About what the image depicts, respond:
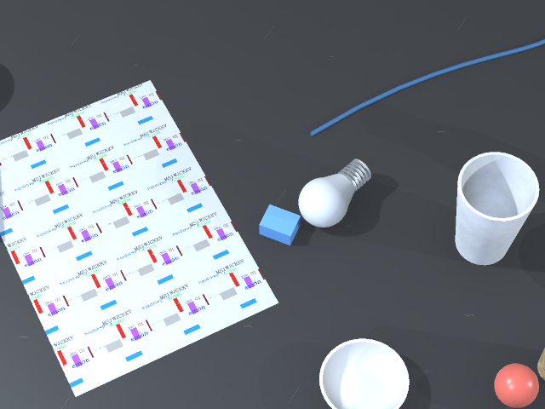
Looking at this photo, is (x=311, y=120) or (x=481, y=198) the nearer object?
(x=481, y=198)

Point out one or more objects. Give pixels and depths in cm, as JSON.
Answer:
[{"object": "ball", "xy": [516, 385], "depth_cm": 111.1}]

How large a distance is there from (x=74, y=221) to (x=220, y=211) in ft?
0.48

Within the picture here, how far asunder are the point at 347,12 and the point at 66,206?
15.05 inches

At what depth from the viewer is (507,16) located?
1.38 m

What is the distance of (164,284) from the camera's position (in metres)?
1.20

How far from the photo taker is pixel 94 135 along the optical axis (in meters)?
1.29

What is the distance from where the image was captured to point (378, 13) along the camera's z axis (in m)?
1.38

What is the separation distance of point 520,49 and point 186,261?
1.429 ft

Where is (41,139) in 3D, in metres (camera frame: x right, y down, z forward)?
(-0.239, -0.067, 1.290)

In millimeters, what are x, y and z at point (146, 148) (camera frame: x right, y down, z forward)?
(-130, -57, 1284)

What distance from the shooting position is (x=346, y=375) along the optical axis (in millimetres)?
1152

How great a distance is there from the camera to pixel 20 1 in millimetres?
1385

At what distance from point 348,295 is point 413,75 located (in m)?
0.27

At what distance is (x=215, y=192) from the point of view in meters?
1.26

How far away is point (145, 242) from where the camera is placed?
4.028 feet

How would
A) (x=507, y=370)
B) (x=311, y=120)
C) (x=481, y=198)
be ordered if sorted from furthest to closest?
(x=311, y=120) > (x=481, y=198) > (x=507, y=370)

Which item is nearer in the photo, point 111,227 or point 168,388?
point 168,388
